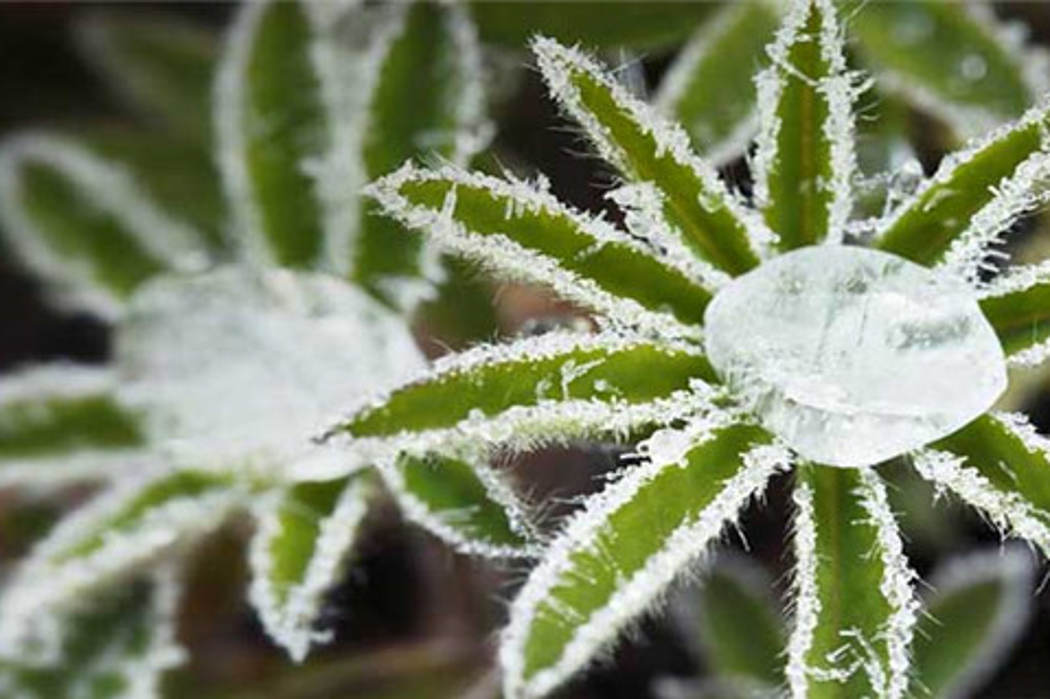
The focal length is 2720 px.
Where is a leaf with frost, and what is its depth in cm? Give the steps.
Position in the image: (533, 395)
Edges: (332, 430), (709, 369)
Size in pixels = √((709 − 332)² + (430 − 369)²) = 382 px
True size ≈ 1.2 cm
Distance from the camera = focal length × true size ÷ size in pixels = 2720 × 1.2 ÷ 382 = 8.5 cm
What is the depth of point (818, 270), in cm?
8.6
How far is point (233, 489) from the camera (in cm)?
10.6
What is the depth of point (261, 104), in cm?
11.4
